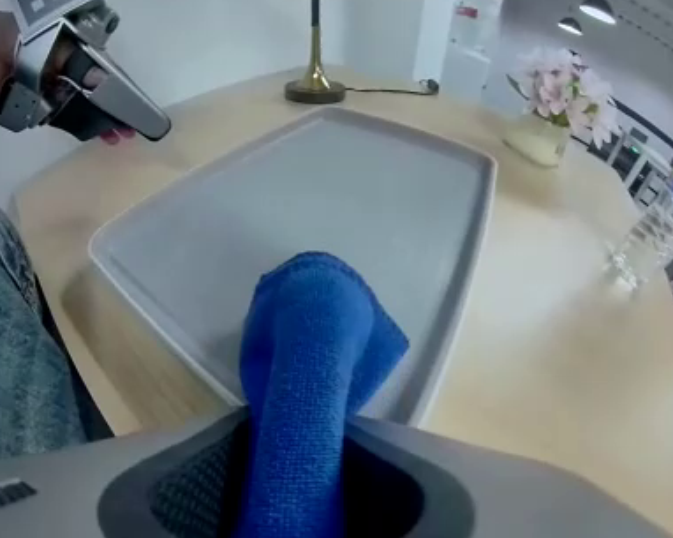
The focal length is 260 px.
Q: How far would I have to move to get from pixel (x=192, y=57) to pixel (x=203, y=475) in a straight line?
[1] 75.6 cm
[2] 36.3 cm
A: [1]
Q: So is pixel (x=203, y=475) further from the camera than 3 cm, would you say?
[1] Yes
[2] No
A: [1]
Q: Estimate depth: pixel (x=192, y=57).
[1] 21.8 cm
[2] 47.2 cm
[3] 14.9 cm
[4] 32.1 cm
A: [2]
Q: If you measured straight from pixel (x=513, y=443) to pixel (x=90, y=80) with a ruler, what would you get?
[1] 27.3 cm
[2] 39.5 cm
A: [2]
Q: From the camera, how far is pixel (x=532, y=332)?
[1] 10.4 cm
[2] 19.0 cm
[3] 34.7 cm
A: [2]
